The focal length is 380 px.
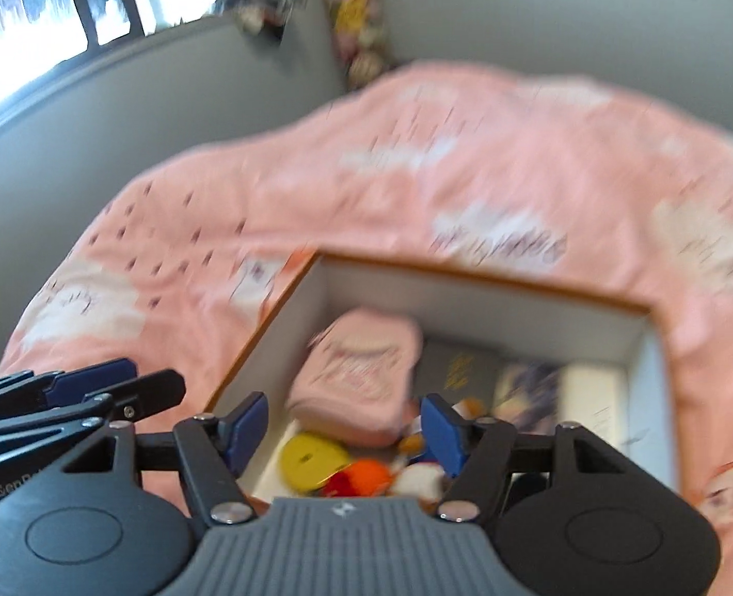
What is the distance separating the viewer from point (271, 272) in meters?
0.408

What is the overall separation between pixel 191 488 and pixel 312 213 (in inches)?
16.67

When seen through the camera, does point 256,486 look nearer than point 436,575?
No

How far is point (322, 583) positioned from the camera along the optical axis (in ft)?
0.131

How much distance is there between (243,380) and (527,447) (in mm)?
222

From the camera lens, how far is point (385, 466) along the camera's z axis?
0.877 feet

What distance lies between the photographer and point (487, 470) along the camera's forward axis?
6.8 centimetres

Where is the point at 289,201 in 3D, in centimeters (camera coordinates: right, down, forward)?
(-9.6, -12.2, 47.2)

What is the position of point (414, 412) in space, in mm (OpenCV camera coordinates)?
(38, 89, 292)

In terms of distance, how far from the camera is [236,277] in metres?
0.407

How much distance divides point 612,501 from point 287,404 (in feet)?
0.839

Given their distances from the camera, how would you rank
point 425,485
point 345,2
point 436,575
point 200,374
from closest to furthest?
1. point 436,575
2. point 425,485
3. point 200,374
4. point 345,2

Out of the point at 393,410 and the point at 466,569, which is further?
the point at 393,410

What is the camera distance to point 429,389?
0.305 meters

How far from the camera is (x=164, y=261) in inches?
16.97

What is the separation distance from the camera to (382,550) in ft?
0.153

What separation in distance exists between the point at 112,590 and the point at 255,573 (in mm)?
21

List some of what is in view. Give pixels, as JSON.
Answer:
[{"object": "pink pouch", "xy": [361, 374]}, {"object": "orange box", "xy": [482, 281]}, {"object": "yellow tape measure", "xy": [314, 462]}]
